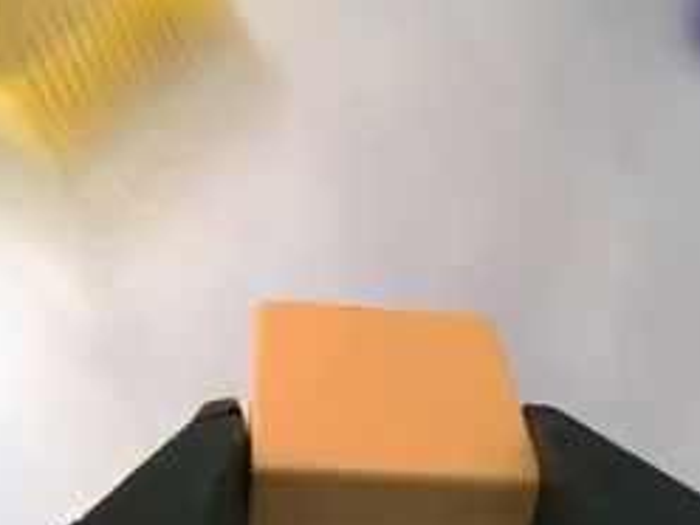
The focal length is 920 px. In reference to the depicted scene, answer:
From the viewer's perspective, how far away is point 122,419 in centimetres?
29.5

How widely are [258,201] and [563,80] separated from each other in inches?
5.02

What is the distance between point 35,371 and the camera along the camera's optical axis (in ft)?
1.03

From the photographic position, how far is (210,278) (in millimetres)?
328

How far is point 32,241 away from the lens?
35.8 cm

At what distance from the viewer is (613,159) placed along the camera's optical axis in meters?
0.33

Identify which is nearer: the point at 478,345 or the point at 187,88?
the point at 478,345

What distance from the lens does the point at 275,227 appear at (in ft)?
1.11

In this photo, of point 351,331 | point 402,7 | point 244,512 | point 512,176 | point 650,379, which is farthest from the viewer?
point 402,7

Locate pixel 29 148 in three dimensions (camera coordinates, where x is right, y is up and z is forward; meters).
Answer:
(-0.142, 0.050, 0.396)

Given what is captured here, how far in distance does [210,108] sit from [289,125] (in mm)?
40

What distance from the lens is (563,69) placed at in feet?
1.20

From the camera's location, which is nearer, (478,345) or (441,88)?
(478,345)

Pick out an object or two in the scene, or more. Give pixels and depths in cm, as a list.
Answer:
- cube (385, 469): 9.2 cm

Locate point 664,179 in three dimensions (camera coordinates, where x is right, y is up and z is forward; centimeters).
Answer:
(10.7, 2.8, 32.0)

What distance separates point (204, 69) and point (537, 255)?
18.3cm

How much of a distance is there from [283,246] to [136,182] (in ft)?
0.26

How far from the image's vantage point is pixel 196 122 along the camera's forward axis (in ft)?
1.27
